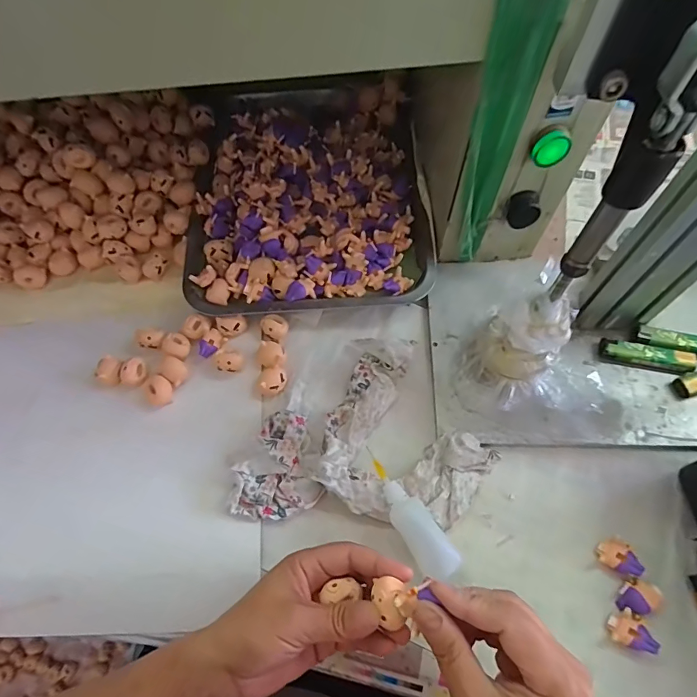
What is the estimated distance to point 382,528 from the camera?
355mm

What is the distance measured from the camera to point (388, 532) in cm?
35.3

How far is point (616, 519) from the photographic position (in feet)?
1.166

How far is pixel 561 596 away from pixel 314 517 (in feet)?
0.689

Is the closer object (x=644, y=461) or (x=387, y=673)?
(x=387, y=673)

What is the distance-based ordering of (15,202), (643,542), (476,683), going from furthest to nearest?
1. (15,202)
2. (643,542)
3. (476,683)

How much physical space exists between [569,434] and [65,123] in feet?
2.012

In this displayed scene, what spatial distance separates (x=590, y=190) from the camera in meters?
0.534

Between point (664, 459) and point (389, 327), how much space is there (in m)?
0.277

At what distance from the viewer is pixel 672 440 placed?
37.8 cm

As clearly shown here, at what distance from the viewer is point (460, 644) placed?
0.731 ft

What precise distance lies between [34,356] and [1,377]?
4.0 cm

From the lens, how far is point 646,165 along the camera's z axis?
0.699ft

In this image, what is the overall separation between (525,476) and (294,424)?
0.699 ft

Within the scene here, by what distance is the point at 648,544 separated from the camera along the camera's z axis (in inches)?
13.61

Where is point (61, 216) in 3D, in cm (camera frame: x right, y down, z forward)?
(-31.6, -14.2, 46.7)

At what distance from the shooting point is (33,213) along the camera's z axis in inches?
18.77

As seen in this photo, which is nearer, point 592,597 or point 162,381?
point 592,597

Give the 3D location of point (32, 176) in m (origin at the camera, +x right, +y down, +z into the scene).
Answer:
(-0.344, -0.185, 0.466)

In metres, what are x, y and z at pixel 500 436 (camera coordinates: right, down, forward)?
(0.139, 0.082, 0.385)

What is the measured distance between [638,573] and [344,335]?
32.1 centimetres

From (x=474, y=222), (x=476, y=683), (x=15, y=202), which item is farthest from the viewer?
(x=15, y=202)

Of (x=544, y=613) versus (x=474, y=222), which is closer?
(x=544, y=613)
